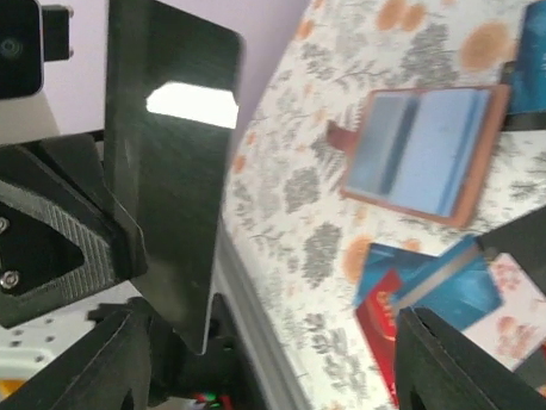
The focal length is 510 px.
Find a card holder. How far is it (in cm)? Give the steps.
Location: (422, 153)
Edge pixels: (399, 212), (435, 89)
Span in pixels = √((435 - 399)² + (212 - 89)²) = 128 px
Physical span ≈ 10.1 cm
Distance = focal length × physical span / span in pixels = 510 × 10.1 / 128 = 40.2 cm
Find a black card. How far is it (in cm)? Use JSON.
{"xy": [166, 185], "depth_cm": 12.7}
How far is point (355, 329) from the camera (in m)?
0.40
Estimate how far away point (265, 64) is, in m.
0.75
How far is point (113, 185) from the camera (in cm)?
15.0
